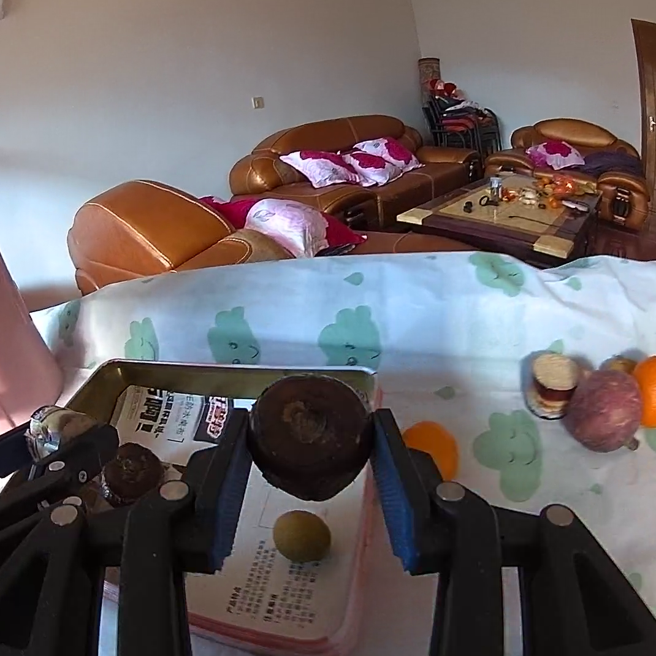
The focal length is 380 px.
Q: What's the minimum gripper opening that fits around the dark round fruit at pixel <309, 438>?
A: 3.6 cm
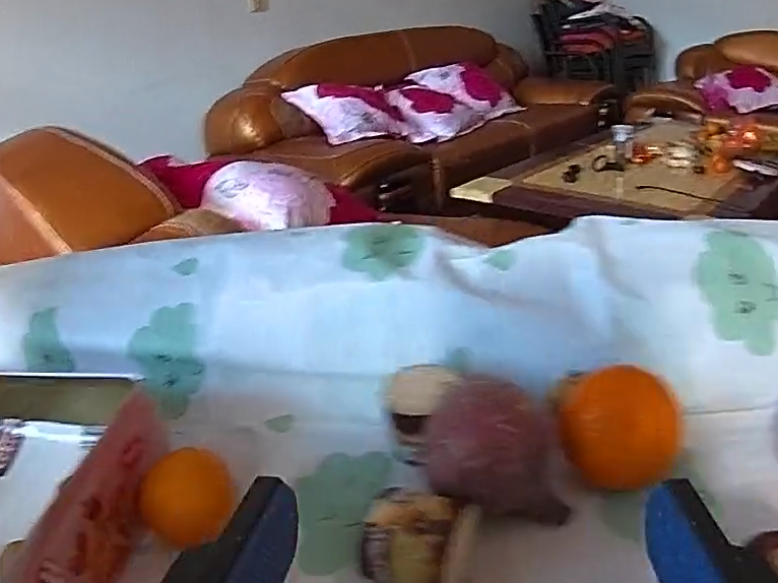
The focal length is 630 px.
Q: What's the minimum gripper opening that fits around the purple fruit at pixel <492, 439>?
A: 4.3 cm
